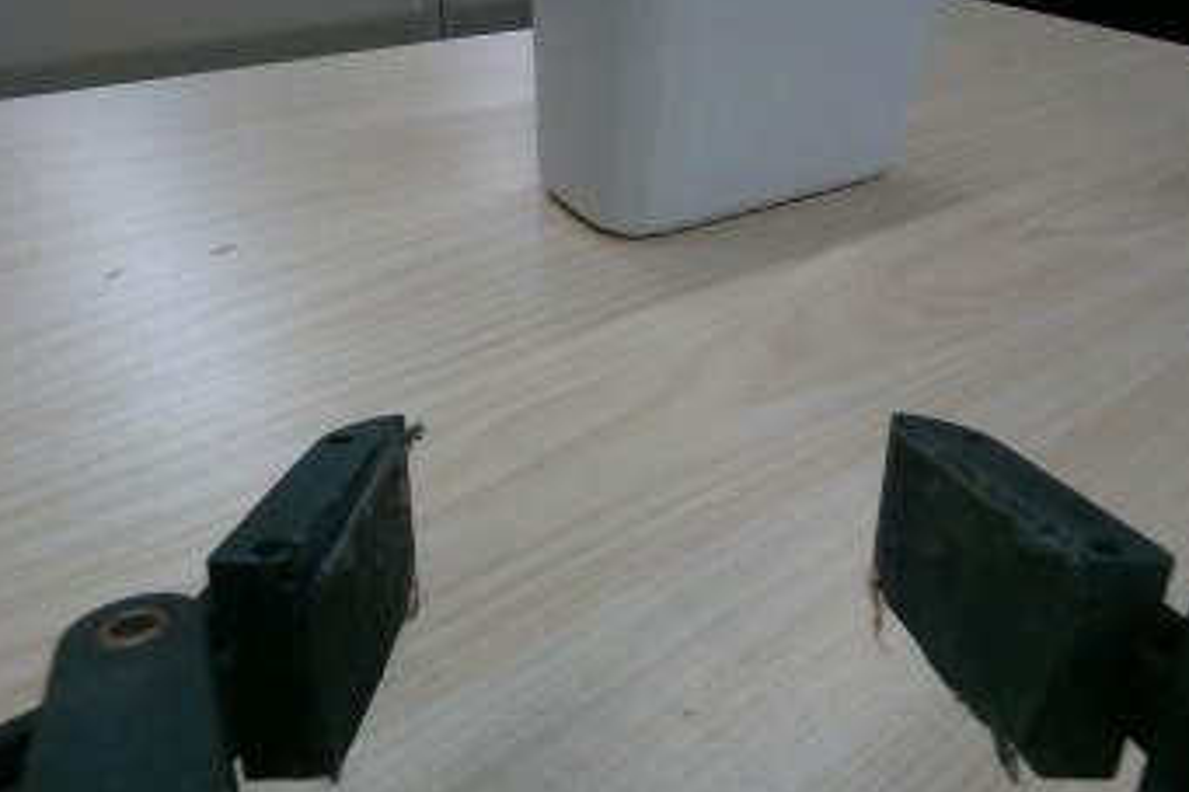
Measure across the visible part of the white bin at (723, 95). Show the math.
Physical size: about 13.9 cm
Opposite edges: (538, 113), (901, 113)
Size in pixels = 901 - 538 = 363 px
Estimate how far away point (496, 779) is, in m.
0.121
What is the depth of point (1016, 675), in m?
0.073
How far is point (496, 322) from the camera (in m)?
0.222
